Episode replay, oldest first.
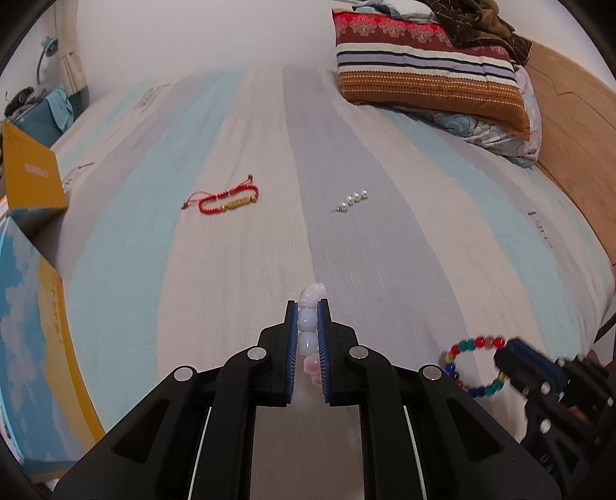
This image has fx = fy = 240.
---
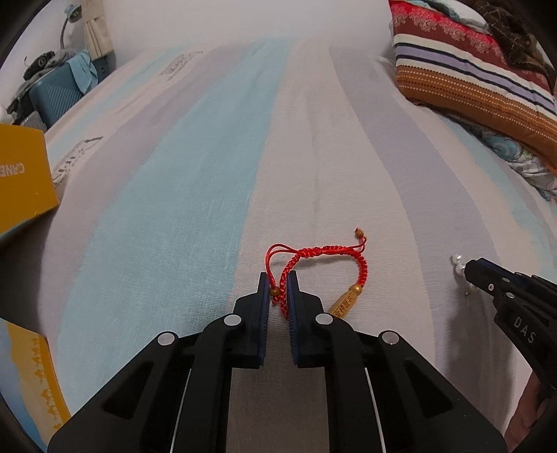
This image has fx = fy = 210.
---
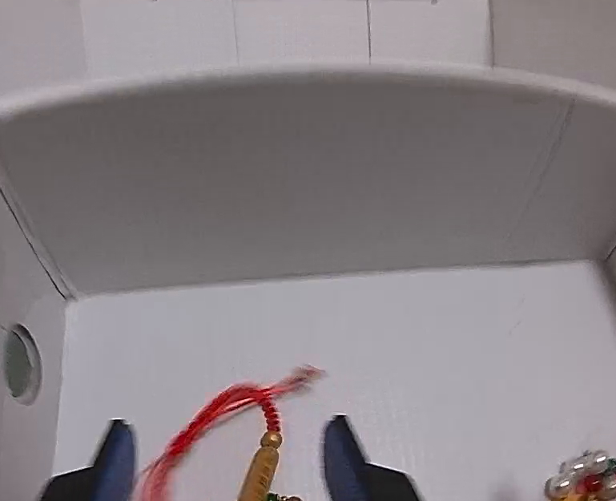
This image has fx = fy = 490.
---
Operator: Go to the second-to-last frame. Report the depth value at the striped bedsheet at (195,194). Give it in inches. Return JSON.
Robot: {"result_in": 7.3}
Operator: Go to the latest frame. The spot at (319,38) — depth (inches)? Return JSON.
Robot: {"result_in": 14.5}
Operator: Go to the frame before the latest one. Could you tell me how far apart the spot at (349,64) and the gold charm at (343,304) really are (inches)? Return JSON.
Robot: {"result_in": 28.9}
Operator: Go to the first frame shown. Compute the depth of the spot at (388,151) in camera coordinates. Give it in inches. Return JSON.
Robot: {"result_in": 16.2}
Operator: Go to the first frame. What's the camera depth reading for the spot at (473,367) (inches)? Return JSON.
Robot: {"result_in": 6.6}
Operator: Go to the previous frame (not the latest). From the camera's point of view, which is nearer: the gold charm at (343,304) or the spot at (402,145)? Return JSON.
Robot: {"result": "gold charm at (343,304)"}
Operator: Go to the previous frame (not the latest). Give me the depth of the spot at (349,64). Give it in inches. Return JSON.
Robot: {"result_in": 20.4}
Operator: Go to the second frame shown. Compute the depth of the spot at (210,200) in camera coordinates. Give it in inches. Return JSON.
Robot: {"result_in": 7.1}
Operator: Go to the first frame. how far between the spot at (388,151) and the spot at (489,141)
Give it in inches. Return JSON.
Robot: {"result_in": 18.6}
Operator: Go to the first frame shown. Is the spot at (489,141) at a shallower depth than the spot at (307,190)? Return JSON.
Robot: {"result": false}
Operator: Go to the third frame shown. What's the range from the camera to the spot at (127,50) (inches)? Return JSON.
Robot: {"result_in": 13.4}
